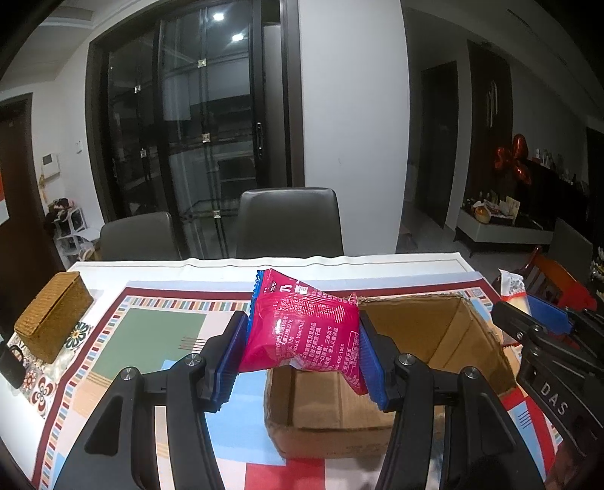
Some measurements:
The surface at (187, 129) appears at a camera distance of one hundred sixteen centimetres.
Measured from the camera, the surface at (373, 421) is twenty-four centimetres away.
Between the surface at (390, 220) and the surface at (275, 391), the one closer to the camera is the surface at (275, 391).
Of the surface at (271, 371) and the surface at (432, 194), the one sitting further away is the surface at (432, 194).
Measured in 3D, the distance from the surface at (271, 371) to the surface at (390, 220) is one hundred thirty-four centimetres.
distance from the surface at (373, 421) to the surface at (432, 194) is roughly three hundred seventeen centimetres
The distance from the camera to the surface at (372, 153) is one hundred thirteen centimetres.
